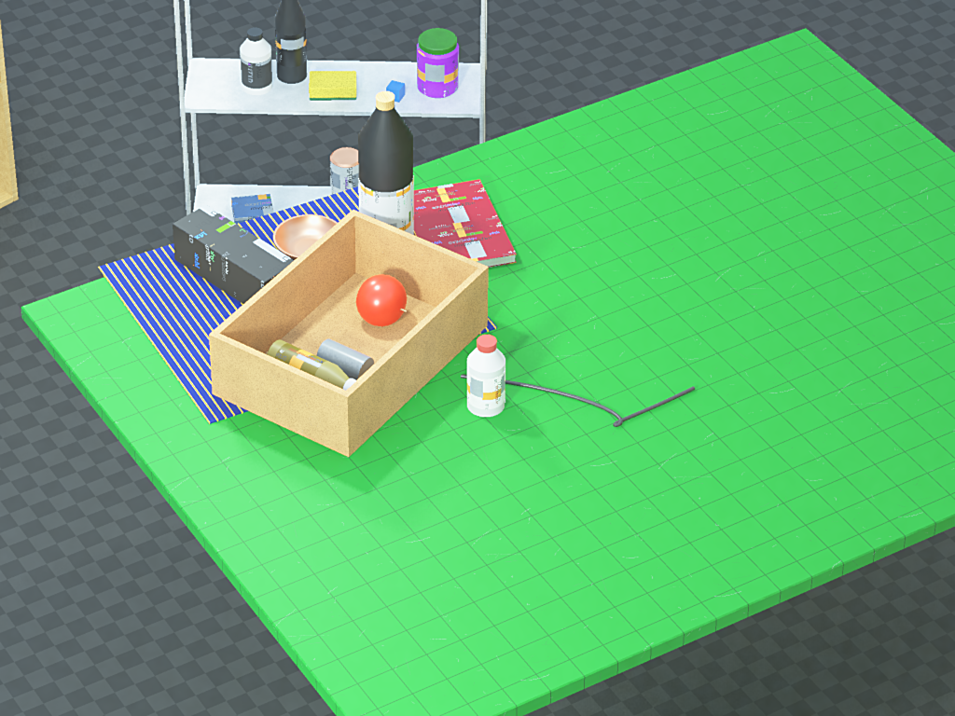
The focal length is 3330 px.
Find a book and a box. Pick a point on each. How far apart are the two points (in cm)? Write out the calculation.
Book: pixel (462, 222), depth ≈ 548.7 cm
Box: pixel (226, 254), depth ≈ 532.5 cm
Offset in the image plane ≈ 38.0 cm
Depth offset = 548.7 − 532.5 = 16.2 cm
Distance = √(offset in the image plane² + depth offset²) = √(38.0² + 16.2²) = 41.3 cm
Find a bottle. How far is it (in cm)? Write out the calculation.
Location: (486, 378)
Edge pixels: (467, 375), (505, 375)
Apparent size = 505 − 467 = 38 px
Physical size ≈ 5.7 cm
Distance = focal length × physical size / apparent size = 3330 × 5.7 / 38 = 499.5 cm
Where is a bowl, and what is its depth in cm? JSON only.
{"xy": [300, 233], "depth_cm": 547.7}
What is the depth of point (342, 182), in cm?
672.4
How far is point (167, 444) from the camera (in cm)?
509.1
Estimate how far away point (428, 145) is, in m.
6.971
